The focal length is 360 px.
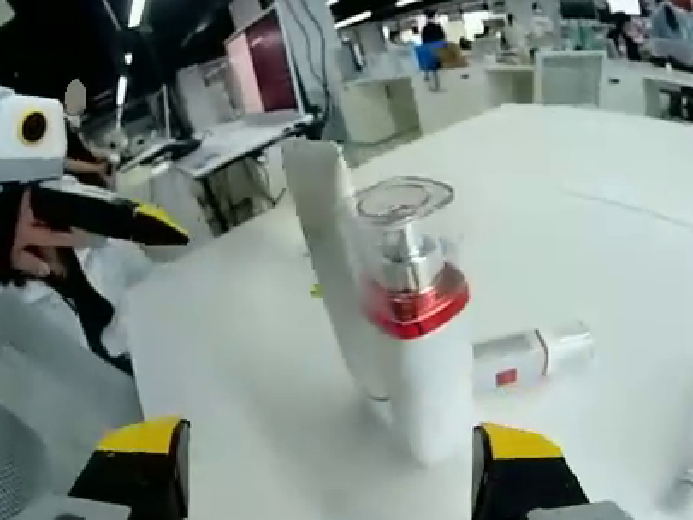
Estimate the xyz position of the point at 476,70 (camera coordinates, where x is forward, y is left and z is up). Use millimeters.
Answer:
(2250, -966, 1361)

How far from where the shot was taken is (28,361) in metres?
0.212

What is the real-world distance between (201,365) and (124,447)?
0.273 m

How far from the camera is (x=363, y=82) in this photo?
3.487 metres

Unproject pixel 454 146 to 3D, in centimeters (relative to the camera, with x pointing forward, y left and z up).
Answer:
(72.8, -23.4, 24.3)

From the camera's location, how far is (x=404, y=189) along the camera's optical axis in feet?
0.431

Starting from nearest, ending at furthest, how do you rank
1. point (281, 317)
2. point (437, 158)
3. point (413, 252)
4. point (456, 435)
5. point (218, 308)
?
point (413, 252)
point (456, 435)
point (281, 317)
point (218, 308)
point (437, 158)

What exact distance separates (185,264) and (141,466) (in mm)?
535

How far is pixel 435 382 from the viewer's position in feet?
0.487

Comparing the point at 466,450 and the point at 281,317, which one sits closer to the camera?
the point at 466,450

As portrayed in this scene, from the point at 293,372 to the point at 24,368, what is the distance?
24.3 cm

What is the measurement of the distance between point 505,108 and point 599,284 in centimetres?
89.0

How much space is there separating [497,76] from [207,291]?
2514 millimetres

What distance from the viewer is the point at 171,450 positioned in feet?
0.262

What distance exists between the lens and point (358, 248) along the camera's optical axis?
0.146m

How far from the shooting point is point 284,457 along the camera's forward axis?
0.731 ft

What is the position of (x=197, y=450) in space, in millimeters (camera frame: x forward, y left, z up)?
(238, 114, -151)

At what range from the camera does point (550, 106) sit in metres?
0.890

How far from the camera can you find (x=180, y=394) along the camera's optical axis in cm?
29.7

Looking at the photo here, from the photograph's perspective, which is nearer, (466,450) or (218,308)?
(466,450)

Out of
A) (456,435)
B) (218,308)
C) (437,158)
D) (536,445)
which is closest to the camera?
(536,445)

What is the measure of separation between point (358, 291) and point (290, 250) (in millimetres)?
358

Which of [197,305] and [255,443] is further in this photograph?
[197,305]
